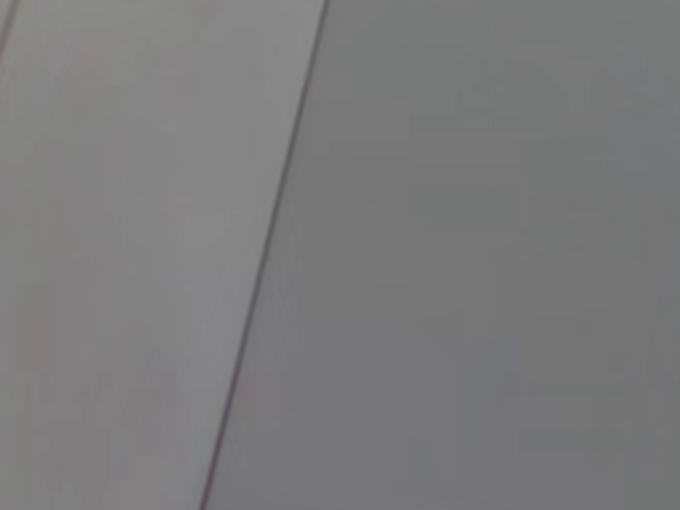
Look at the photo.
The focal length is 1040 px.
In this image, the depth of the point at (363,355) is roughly 0.87 m.
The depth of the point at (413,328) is 0.87 m.
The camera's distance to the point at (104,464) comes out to 0.71 m.
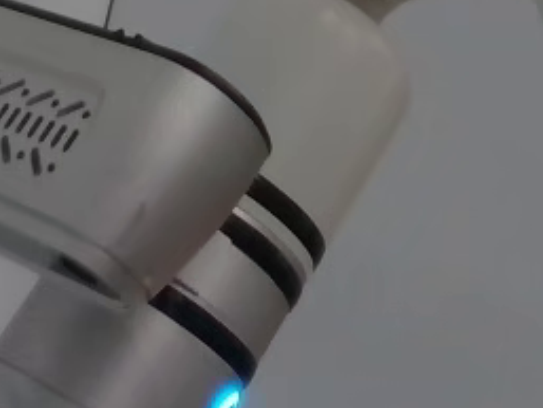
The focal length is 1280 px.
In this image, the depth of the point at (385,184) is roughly 0.91 m.
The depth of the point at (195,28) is 0.95 m.
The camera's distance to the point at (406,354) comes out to 0.90 m.
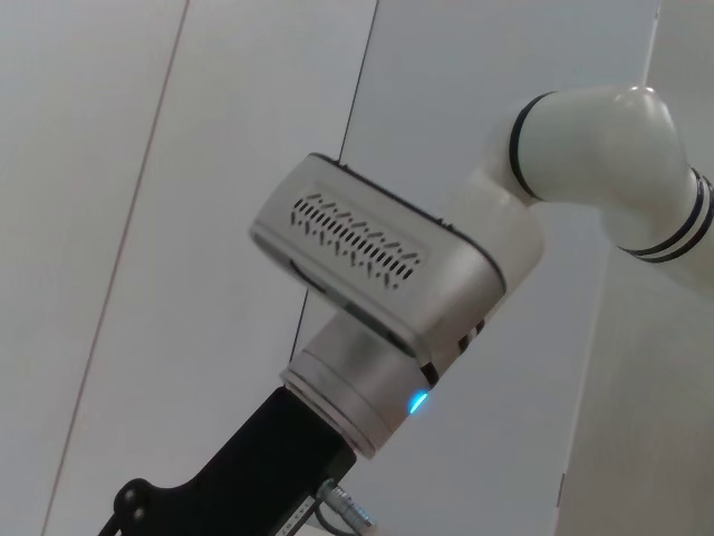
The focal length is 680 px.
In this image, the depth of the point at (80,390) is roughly 0.60 m.
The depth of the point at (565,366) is 0.87 m.
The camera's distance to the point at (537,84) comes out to 0.94 m.
